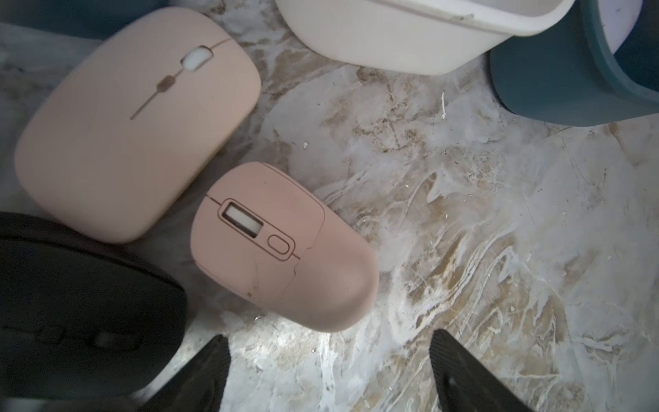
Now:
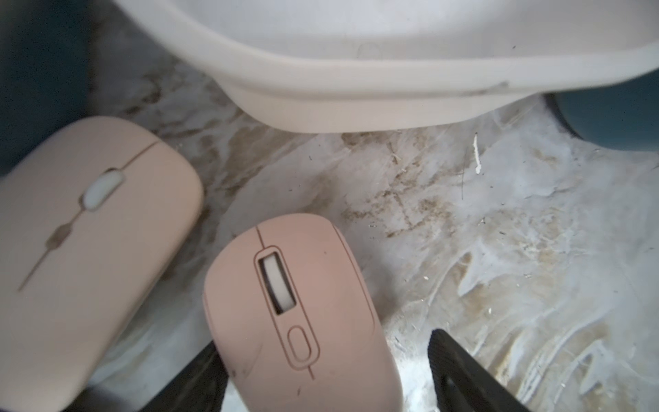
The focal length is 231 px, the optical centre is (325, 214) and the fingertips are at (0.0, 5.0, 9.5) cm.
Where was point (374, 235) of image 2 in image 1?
[374, 148]
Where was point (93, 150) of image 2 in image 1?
[188, 29]
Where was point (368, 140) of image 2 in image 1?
[374, 79]
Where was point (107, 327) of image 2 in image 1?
[185, 173]
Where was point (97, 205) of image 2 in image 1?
[194, 69]
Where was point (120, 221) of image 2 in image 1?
[209, 86]
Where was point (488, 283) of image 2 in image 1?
[446, 196]
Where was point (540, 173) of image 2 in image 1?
[480, 126]
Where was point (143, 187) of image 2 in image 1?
[224, 67]
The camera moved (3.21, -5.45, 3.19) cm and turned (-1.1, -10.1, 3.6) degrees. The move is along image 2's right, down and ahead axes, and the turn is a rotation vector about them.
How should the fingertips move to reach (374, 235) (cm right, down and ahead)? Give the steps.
In image 1: (374, 148)
Lens distortion: small
Corrected for the turn = (374, 148) rotated by (1.1, 10.1, -3.6) degrees = (414, 135)
Disparity in y = 135 − 235 = -100 px
Pixels from centre = 135 − 214 = -79 px
Depth = (focal length × move down − pixels from centre × move ahead) ÷ disparity = (231 × (-5.45) − (-79) × 3.19) ÷ (-100) = (-1258.95 − (-252.01)) ÷ (-100) = -1006.94 ÷ (-100) = 10.1 cm
Right of the camera = (x − centre x) × depth ÷ focal length = (374 − 325) × 10.1 ÷ 231 = 2.1 cm
Down from the camera = (y − centre y) × depth ÷ focal length = (235 − 214) × 10.1 ÷ 231 = 0.9 cm
From the fingertips = (right, down, depth) − fingertips = (2.1, 0.9, 10.1) − (0.0, 5.0, 9.5) = (2.1, -4.1, 0.6) cm
Between the fingers? no
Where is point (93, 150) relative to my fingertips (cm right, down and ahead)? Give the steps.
In image 1: (188, 29)
Lens distortion: small
Corrected for the turn = (188, 29) rotated by (1.1, 10.1, -3.6) degrees = (227, 45)
Disparity in x = 227 − 93 = 134 px
Pixels from centre = 227 − 325 = -98 px
Depth = (focal length × move right − pixels from centre × move ahead) ÷ disparity = (231 × 3.21 − (-98) × 3.19) ÷ 134 = (741.51 − (-312.62)) ÷ 134 = 1054.13 ÷ 134 = 7.9 cm
Right of the camera = (x − centre x) × depth ÷ focal length = (93 − 325) × 7.9 ÷ 231 = -7.9 cm
Down from the camera = (y − centre y) × depth ÷ focal length = (150 − 214) × 7.9 ÷ 231 = -2.2 cm
From the fingertips = (right, down, depth) − fingertips = (-7.9, -2.2, 7.9) − (0.0, 5.0, 9.5) = (-7.9, -7.2, -1.6) cm
Between the fingers? no
